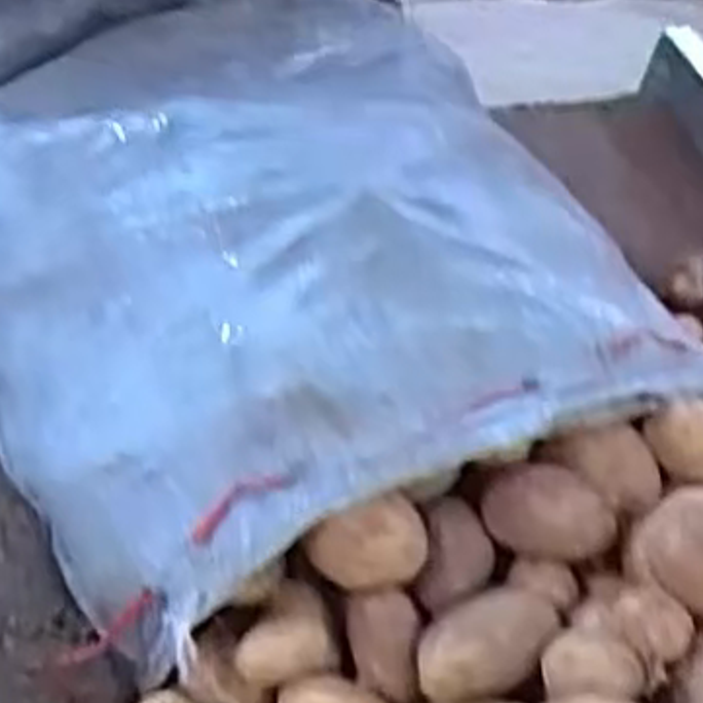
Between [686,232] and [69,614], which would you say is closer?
[69,614]

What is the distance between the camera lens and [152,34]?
0.761m

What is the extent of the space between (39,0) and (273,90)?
14.3 cm

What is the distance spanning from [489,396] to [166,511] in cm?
14.5

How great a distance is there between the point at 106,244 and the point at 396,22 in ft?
0.870

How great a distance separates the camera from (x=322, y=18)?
788mm

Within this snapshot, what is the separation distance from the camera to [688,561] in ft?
1.753

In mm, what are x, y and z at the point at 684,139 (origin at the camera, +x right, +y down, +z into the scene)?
(244, -155, 1011)

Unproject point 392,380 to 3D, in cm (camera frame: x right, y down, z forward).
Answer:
(1.7, 1.3, 58.1)

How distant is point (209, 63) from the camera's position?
75.1 centimetres

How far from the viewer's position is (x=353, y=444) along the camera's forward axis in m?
0.560

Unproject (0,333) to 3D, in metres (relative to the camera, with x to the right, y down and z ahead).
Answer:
(-0.174, -0.008, 0.684)

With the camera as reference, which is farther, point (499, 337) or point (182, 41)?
point (182, 41)

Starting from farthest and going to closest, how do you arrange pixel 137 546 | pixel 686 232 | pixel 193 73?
pixel 686 232 > pixel 193 73 > pixel 137 546

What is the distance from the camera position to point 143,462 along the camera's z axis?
58.5 centimetres

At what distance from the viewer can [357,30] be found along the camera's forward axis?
0.791 m

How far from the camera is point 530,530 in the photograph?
1.868 ft

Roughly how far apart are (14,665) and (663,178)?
0.612m

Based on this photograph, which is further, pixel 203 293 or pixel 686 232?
pixel 686 232

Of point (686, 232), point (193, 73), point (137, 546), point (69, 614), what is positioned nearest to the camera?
point (137, 546)

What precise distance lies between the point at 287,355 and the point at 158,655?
0.141 meters

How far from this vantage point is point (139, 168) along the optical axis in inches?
26.26

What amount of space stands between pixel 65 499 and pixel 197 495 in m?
0.076
